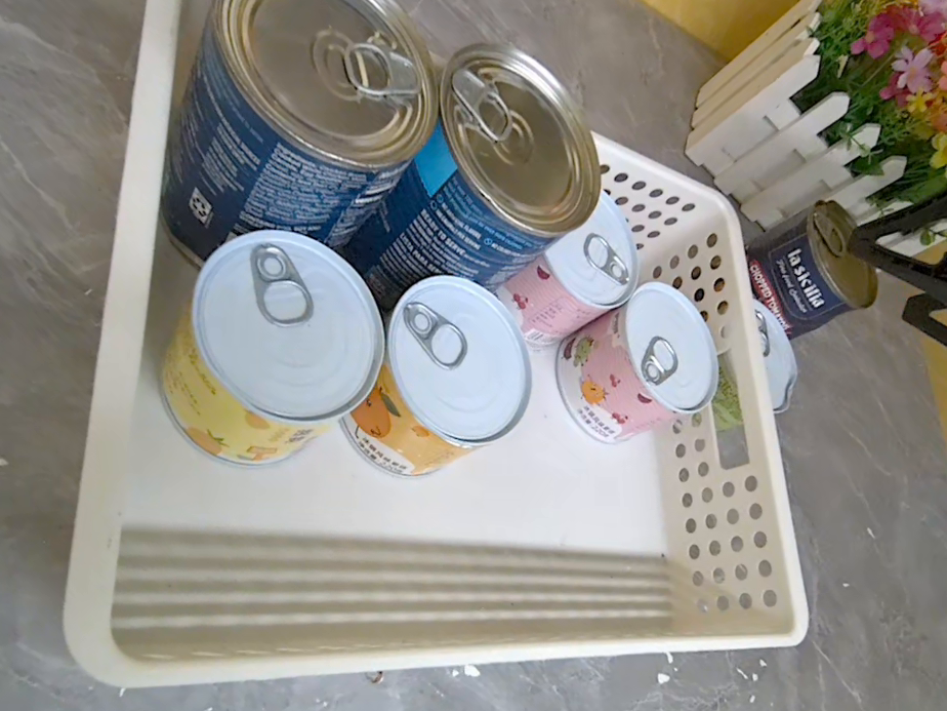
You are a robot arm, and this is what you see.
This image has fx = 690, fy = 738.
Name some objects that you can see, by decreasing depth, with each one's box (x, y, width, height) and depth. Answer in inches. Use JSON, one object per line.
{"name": "pink tin can", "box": [555, 284, 163, 159], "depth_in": 15.2}
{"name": "pink tin can", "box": [498, 198, 139, 151], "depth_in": 14.8}
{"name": "yellow tin can", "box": [341, 276, 190, 200], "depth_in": 12.1}
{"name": "yellow tin can", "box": [161, 231, 223, 233], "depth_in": 10.3}

